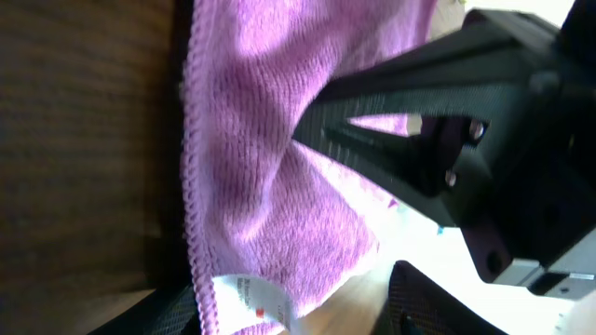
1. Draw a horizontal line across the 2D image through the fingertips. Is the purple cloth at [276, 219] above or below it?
Above.
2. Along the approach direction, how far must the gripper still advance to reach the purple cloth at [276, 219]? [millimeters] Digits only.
28
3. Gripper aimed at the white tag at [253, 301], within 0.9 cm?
No.
